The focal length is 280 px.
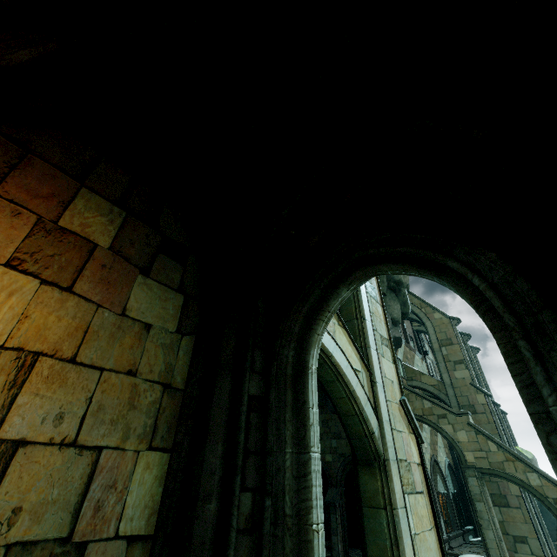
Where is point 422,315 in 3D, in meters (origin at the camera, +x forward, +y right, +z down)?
(26.44, 13.67, 3.51)

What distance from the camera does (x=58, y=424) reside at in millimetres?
2754

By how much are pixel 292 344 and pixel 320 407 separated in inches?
708

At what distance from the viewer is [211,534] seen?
2.90m

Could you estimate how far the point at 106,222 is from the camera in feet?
12.8

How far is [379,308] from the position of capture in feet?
31.9

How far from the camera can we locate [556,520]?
65.6 feet

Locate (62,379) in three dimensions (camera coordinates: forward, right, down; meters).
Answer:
(2.90, -2.25, 1.05)

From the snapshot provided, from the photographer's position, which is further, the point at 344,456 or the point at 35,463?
the point at 344,456

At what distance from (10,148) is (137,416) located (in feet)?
11.6

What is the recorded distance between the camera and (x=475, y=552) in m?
18.6

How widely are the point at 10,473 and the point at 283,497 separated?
2.76 m

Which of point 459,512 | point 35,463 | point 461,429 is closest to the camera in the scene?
point 35,463

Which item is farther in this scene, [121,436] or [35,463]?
[121,436]

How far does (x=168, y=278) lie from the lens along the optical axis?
14.3 feet

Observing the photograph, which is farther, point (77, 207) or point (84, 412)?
point (77, 207)

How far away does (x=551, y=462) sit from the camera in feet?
7.51

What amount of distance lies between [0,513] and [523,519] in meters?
26.0

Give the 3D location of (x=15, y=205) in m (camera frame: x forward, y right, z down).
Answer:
(3.13, -2.96, -0.82)

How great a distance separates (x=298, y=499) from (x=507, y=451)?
62.5 ft

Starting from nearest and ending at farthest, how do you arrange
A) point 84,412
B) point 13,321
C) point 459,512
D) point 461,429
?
1. point 13,321
2. point 84,412
3. point 461,429
4. point 459,512

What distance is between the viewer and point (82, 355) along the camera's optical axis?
10.2 ft

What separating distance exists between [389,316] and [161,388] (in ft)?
66.3
